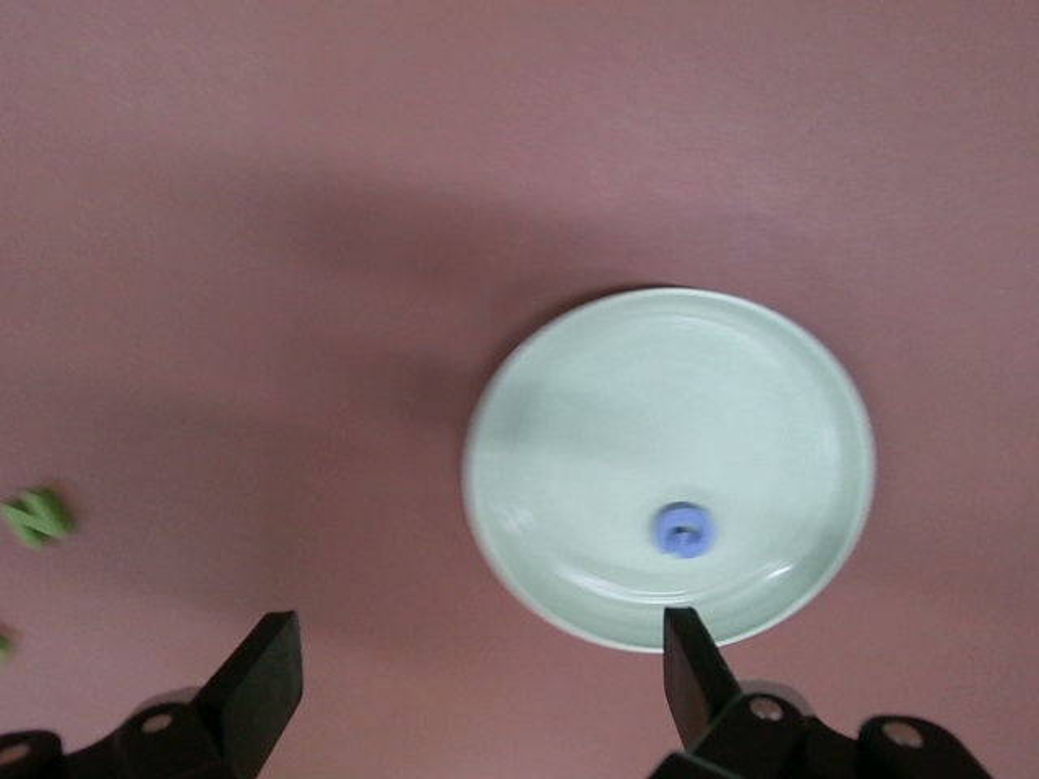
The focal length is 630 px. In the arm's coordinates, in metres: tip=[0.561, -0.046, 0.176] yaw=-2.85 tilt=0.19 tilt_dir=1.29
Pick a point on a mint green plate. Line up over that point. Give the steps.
Mint green plate: pixel (536, 404)
Going straight down, the gripper lands at: (533, 416)
Gap right in the image: about 0.001 m
Gap up in the image: about 0.006 m
Image right, in the arm's axes = (cos(yaw), sin(yaw)) = (cos(-2.85), sin(-2.85)) = (-0.958, -0.287)
Image up, in the arm's axes = (-sin(yaw), cos(yaw)) = (0.287, -0.958)
Move = gap right * image right + gap up * image up = 0.001 * (-0.958, -0.287) + 0.006 * (0.287, -0.958) = (0.001, -0.006) m
Target = tip + move = (0.561, -0.046) + (0.001, -0.006) = (0.562, -0.052) m
Distance to move = sqrt(0.001^2 + (-0.006)^2) = 0.006 m
Lined up already (within 0.02 m)? 0.006 < 0.02, so yes
